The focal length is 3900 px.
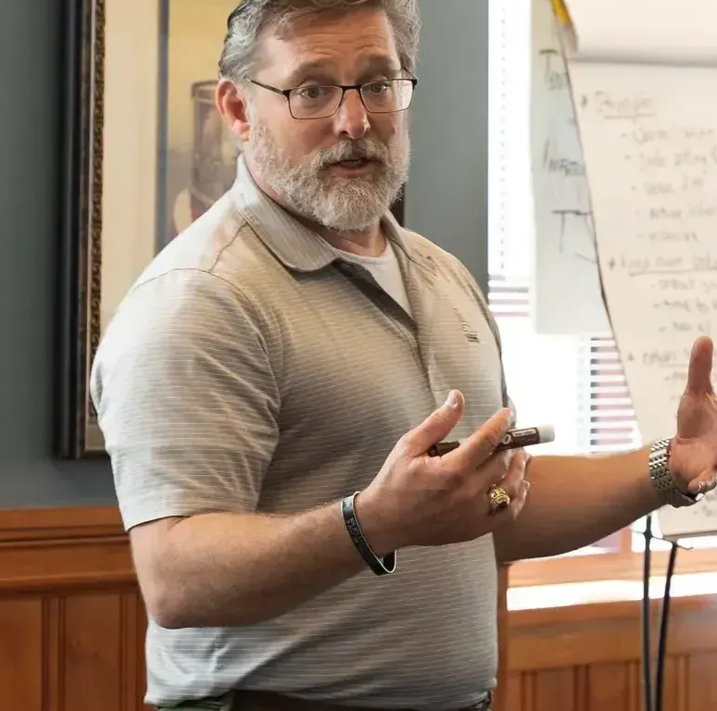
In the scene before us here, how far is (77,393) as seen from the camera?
5503 mm

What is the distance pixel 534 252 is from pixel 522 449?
6.91 feet

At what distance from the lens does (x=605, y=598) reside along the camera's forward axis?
703 centimetres

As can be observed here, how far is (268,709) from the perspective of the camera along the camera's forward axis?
3.95 metres

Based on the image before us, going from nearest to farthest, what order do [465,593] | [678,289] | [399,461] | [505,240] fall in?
[399,461] → [465,593] → [678,289] → [505,240]

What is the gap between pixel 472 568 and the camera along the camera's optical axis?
4.13 meters

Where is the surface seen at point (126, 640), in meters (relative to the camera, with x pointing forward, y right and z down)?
(5.70, -0.34, 0.42)

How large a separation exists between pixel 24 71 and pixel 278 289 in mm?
1594

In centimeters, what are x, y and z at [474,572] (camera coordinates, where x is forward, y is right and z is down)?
(414, 12, 23)

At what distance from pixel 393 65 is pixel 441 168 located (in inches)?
80.2

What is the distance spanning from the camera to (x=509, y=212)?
7.18 meters

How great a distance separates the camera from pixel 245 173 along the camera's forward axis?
425cm

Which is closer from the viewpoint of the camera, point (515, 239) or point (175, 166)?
point (175, 166)

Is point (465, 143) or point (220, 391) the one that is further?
point (465, 143)

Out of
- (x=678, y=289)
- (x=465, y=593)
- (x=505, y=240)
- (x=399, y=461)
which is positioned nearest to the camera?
(x=399, y=461)

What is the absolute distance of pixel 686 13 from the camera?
19.1ft

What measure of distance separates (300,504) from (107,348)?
0.27 metres

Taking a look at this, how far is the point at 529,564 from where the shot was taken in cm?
717

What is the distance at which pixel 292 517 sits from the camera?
3667 millimetres

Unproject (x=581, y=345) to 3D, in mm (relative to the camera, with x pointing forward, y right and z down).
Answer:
(7378, 420, -18)

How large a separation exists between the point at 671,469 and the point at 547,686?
9.20 feet

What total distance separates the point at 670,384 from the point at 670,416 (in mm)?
50

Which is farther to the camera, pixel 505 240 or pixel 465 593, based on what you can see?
pixel 505 240
